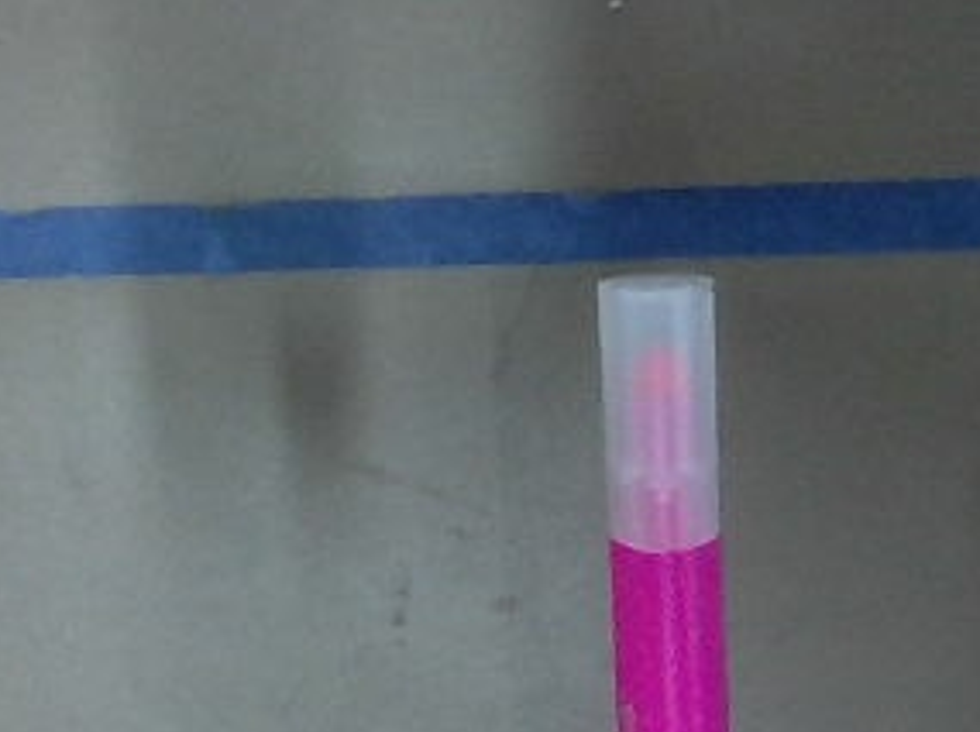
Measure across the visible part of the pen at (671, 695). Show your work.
True span: about 1.4 cm
Edges: (616, 698), (723, 694)
Apparent span = sqrt((723 - 616)^2 + (698 - 694)^2) = 107 px
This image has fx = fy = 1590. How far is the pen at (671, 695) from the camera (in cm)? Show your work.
Depth = focal length * true span / apparent span = 1590 * 1.4 / 107 = 20.8 cm
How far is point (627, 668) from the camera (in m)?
0.21
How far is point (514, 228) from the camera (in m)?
0.21
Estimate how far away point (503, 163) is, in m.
0.21
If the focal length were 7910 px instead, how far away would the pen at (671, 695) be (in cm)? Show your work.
Depth = focal length * true span / apparent span = 7910 * 1.4 / 107 = 103.5 cm
